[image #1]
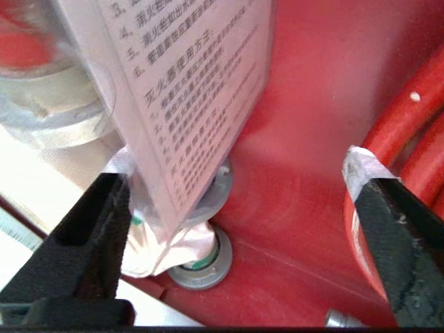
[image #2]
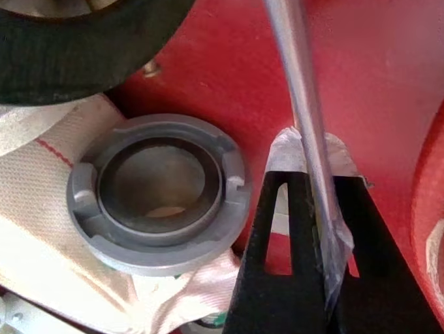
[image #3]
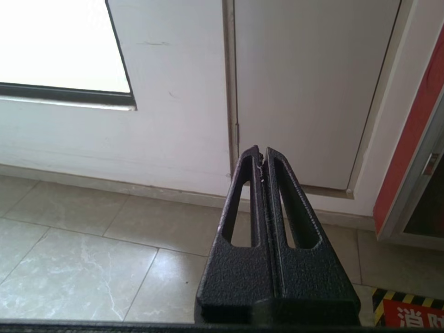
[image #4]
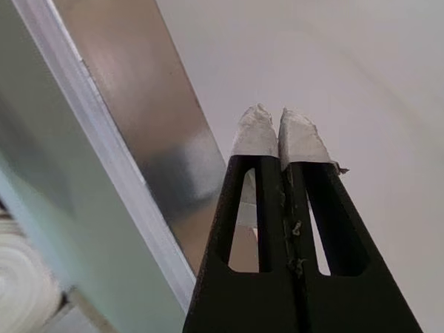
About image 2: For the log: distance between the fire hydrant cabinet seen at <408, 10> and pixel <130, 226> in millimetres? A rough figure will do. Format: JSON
{"answer_mm": 180}
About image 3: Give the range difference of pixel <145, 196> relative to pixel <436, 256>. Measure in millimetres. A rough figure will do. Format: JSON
{"answer_mm": 392}
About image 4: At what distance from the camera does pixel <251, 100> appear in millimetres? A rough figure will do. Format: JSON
{"answer_mm": 450}
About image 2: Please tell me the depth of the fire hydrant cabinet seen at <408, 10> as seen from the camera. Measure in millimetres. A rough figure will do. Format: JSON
{"answer_mm": 167}
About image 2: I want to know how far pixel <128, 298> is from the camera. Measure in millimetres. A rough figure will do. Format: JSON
{"answer_mm": 315}
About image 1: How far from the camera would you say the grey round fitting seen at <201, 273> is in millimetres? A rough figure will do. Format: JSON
{"answer_mm": 440}
